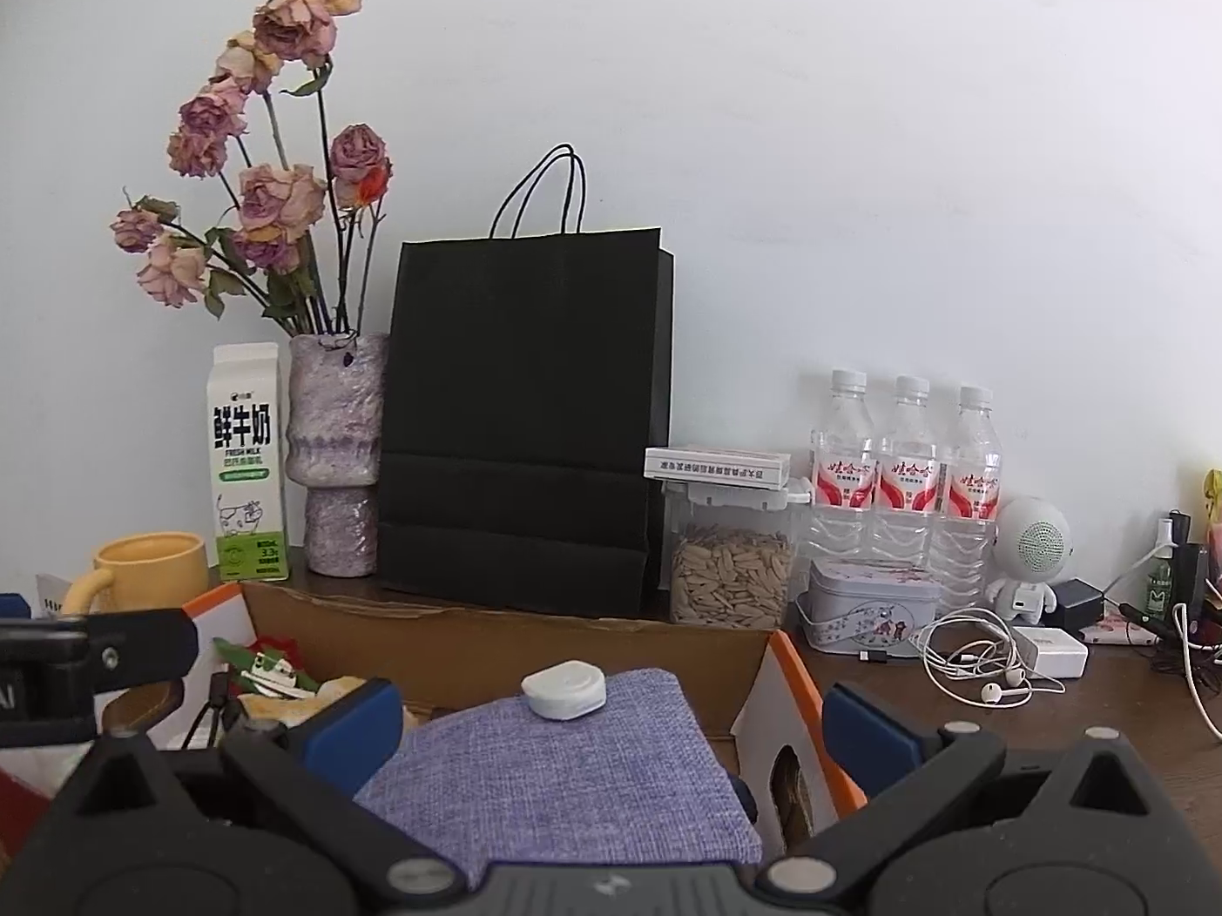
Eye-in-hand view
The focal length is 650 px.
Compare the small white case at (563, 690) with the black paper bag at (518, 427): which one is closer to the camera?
small white case
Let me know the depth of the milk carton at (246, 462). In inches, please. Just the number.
21.5
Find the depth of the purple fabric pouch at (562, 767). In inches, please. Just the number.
7.4
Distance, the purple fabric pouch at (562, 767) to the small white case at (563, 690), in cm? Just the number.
3.3
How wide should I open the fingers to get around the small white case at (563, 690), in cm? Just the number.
2.8
